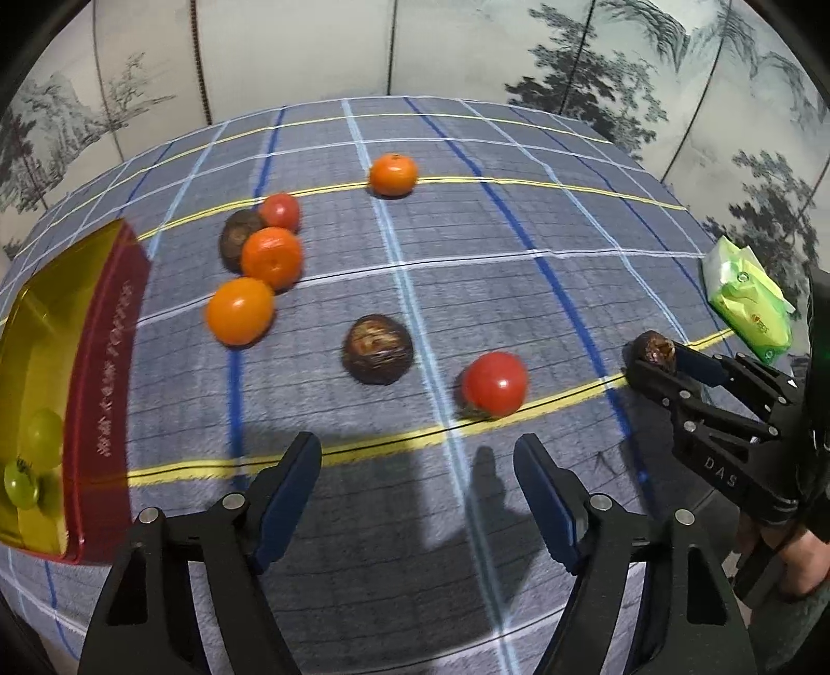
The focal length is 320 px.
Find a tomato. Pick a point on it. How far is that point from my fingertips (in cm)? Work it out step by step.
Where the fingertips would meet: pixel (415, 433), depth ≈ 13.1 cm
Tomato: pixel (494, 383), depth ≈ 13.5 cm
Ahead = object depth − fingertip depth = 13.5 − 13.1 = 0.4 cm
Right of the fingertips ≈ 3.4 cm
Down from the fingertips ≈ -2.0 cm
Total distance = √(ahead² + right² + down²) = √(0.4² + 3.4² + (-2.0)²) = 4.0 cm
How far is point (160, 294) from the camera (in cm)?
17.4
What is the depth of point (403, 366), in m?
0.15
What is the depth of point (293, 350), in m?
0.16
